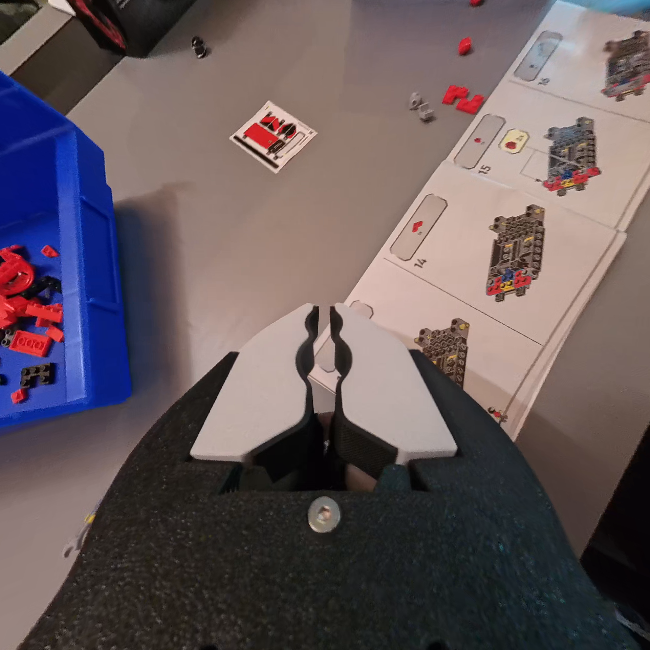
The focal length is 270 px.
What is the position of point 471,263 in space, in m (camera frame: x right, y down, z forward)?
(0.101, -0.043, 0.189)

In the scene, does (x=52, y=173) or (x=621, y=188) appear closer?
(x=621, y=188)

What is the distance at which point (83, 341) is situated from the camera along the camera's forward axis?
0.158m

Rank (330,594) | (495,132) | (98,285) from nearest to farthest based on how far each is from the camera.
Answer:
(330,594) < (98,285) < (495,132)

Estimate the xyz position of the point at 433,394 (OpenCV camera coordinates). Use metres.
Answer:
(0.031, 0.020, 0.078)

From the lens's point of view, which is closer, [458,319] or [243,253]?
[458,319]

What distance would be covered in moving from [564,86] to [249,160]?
0.259 metres

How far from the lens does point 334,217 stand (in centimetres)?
21.6

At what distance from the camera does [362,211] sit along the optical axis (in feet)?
0.702

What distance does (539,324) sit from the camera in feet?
0.567

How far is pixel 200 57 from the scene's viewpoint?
28.9cm

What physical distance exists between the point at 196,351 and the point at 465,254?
207 mm

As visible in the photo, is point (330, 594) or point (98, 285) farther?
point (98, 285)

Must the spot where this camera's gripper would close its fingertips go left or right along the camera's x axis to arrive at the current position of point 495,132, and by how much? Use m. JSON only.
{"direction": "right", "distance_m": 0.133}

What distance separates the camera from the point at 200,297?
0.215 meters

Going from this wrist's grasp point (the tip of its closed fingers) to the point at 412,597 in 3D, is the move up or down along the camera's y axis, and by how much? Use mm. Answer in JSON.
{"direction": "down", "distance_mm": 49}

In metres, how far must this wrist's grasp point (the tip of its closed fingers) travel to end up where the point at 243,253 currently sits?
0.111

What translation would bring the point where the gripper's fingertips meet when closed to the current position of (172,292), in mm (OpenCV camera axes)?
(-122, -18, 76)

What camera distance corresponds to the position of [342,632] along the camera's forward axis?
3.8 cm

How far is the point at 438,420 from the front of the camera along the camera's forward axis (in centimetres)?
7.1

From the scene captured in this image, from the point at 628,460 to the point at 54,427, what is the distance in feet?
1.220

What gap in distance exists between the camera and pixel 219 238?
227 millimetres

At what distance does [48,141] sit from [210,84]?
0.523ft

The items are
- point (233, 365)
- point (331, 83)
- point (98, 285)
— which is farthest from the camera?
point (331, 83)

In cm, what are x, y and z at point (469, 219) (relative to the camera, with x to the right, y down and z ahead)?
(10.4, -7.6, 19.7)

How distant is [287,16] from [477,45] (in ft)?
0.642

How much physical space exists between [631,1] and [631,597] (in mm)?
526
